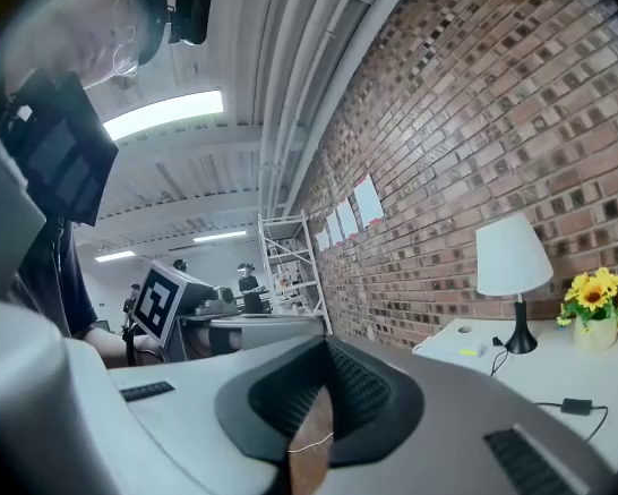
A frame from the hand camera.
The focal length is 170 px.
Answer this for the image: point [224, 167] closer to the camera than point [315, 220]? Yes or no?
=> No
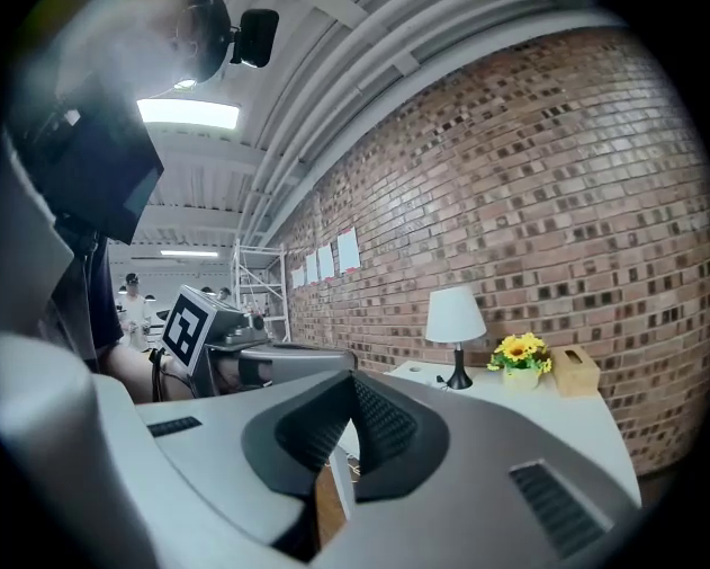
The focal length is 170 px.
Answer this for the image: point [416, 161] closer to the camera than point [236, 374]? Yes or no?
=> No
